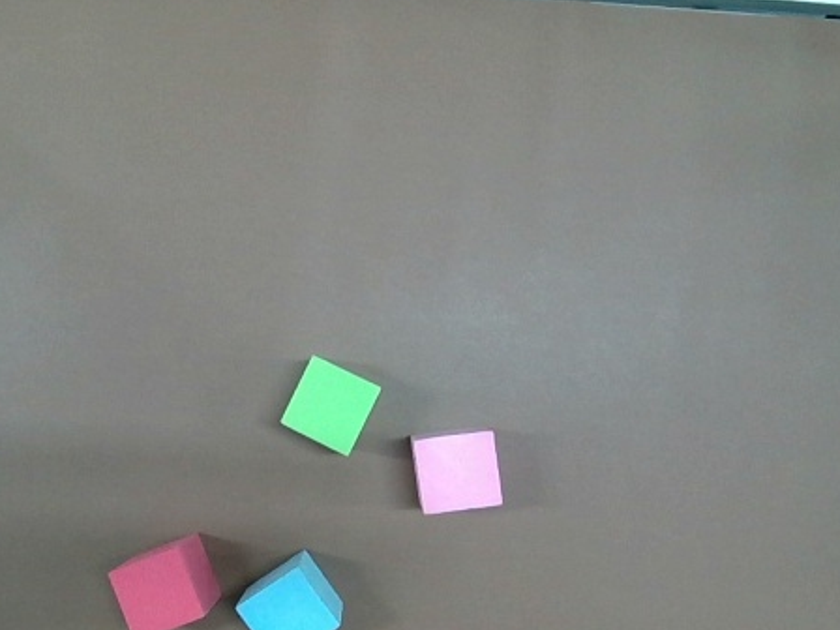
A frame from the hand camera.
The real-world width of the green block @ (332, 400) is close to 58 mm.
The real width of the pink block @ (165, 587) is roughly 75 mm.
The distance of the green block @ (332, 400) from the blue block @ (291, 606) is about 164 mm.
